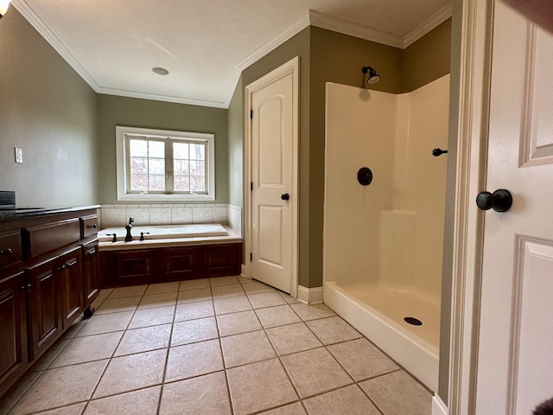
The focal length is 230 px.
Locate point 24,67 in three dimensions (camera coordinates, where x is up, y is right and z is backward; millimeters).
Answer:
(1097, -1980, -1815)

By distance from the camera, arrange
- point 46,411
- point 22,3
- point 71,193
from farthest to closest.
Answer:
point 71,193 → point 22,3 → point 46,411

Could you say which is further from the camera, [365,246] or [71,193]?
[71,193]

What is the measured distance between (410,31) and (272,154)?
1.58 meters

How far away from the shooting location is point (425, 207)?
6.28 feet

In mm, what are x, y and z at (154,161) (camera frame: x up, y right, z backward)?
(703, -1859, -3512)

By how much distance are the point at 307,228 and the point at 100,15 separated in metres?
2.40

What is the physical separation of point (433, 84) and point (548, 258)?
5.85 feet

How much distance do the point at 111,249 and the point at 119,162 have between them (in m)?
1.58

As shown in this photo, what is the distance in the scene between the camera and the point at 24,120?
1.82 meters

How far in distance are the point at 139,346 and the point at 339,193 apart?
176cm

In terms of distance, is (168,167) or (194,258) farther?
(168,167)

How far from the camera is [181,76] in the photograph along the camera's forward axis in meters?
2.84

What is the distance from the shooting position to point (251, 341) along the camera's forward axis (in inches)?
56.9

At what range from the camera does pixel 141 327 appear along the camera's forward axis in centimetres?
162

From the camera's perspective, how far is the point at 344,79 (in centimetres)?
193

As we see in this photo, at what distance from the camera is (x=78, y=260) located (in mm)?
1513

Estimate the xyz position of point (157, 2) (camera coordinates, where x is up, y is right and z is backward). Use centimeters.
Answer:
(153, -89, -172)

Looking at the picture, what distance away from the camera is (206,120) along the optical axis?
3.66 metres

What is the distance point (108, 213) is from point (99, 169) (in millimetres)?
627

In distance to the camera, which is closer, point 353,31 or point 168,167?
point 353,31

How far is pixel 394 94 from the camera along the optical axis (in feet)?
6.79

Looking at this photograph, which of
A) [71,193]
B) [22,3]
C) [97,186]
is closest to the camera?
[22,3]
